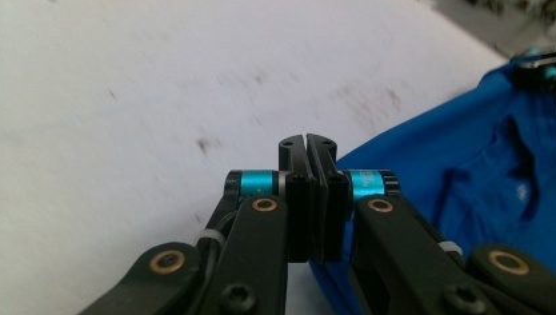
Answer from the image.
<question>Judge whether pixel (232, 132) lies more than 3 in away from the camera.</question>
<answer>Yes.</answer>
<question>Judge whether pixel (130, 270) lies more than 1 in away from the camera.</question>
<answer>Yes.</answer>
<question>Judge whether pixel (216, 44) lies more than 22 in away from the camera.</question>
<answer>No.</answer>
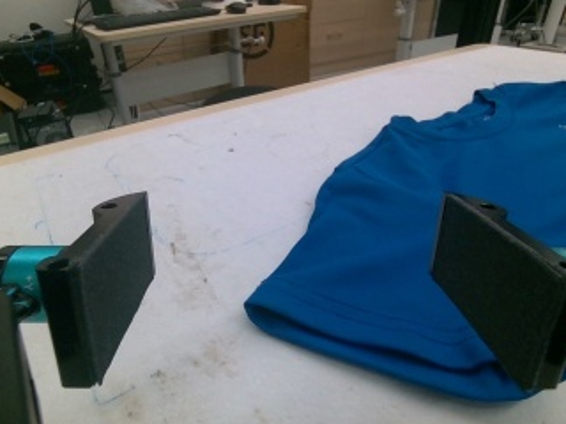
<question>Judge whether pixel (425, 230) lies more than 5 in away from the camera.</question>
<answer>Yes.</answer>
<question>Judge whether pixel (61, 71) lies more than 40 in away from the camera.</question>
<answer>Yes.</answer>
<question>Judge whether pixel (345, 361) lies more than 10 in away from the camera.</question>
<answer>No.</answer>
